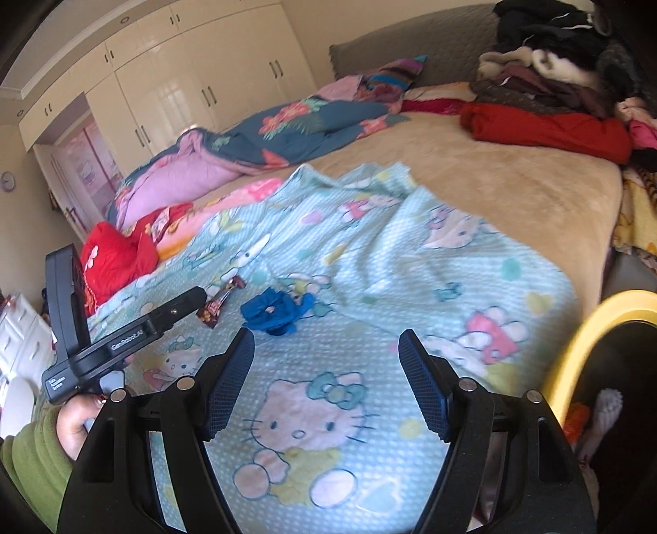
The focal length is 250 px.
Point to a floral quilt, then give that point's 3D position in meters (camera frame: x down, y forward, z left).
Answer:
[287, 131], at (-0.482, 0.781, 0.139)

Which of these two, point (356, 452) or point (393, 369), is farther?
point (393, 369)

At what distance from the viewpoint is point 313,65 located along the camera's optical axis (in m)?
2.200

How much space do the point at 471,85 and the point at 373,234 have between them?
2.177 ft

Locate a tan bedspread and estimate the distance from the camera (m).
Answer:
(492,173), 0.366 m

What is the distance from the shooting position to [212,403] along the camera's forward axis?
0.230ft

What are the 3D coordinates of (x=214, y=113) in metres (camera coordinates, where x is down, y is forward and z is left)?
(-1.643, 2.083, 1.180)

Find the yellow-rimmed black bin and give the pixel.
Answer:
(591,353)

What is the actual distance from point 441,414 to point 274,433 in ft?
0.484

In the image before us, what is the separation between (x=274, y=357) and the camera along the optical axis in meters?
0.224

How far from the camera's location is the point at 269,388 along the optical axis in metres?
0.199

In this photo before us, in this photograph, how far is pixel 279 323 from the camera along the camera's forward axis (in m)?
0.229

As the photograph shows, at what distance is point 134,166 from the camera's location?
6.181 feet

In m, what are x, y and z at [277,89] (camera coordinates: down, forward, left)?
(-2.015, 2.263, 0.551)

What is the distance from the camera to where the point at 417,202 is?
31.6cm

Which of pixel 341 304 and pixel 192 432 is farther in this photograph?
pixel 341 304

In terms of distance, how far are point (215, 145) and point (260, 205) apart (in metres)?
0.767

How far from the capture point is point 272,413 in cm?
17.8
